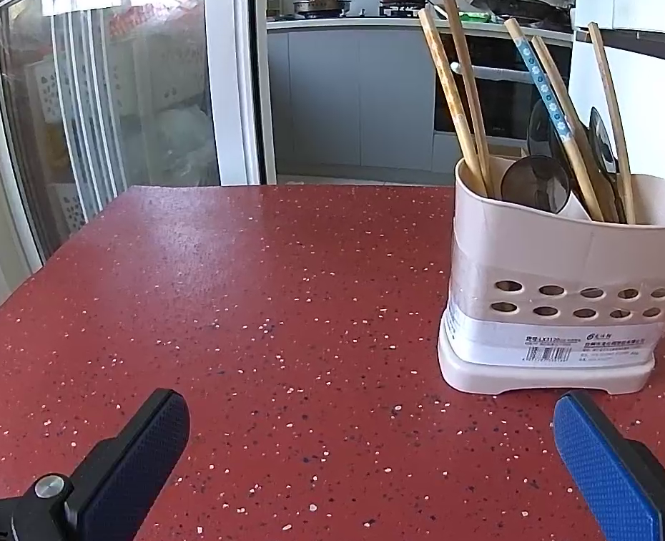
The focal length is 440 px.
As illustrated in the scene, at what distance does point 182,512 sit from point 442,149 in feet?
6.36

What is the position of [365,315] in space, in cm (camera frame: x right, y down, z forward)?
(2.5, 3.5, 34.2)

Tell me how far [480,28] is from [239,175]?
1496 mm

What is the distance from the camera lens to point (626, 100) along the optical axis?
2.300 feet

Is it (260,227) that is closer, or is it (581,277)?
(581,277)

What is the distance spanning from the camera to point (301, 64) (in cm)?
188.5

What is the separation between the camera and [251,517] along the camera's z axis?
0.20m

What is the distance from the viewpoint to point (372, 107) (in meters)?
1.91

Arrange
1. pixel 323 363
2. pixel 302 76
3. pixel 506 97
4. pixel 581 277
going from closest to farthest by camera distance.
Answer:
pixel 581 277 < pixel 323 363 < pixel 506 97 < pixel 302 76

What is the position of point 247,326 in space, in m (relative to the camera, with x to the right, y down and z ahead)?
(-0.066, 0.043, 0.336)

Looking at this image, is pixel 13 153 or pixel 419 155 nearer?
pixel 13 153

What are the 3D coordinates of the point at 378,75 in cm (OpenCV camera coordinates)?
(19.3, -86.5, 182.1)

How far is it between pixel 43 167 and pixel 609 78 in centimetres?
106.2

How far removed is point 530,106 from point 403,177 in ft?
2.24

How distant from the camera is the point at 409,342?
31.2 centimetres

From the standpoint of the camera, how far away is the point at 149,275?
409mm

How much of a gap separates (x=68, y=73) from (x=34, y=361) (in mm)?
593

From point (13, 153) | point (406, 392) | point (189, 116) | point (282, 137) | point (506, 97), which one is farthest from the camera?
point (282, 137)

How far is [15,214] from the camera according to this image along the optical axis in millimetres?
864

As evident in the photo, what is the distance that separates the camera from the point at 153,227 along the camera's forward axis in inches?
19.63

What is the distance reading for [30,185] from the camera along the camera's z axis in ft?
2.81

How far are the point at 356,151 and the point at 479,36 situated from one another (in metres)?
0.79

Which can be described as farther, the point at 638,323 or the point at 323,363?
the point at 323,363
